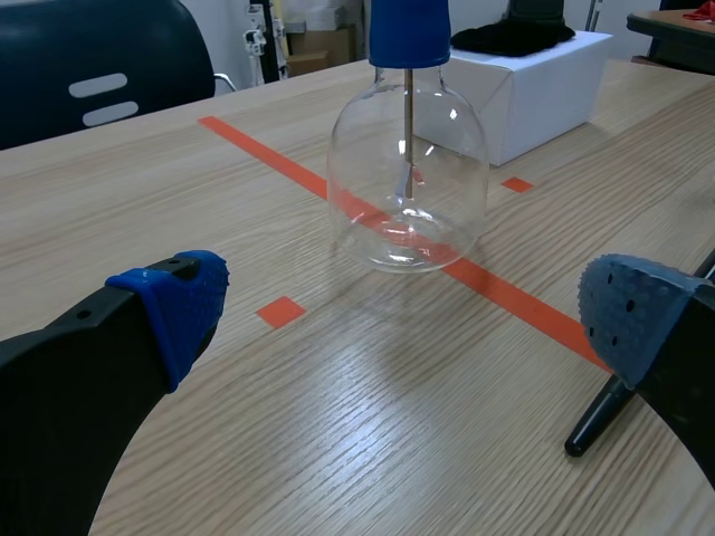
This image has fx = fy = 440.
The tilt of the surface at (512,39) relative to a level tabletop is 7°.
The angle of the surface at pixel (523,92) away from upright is 0°.
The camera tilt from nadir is 52°.
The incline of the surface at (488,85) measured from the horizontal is 89°.
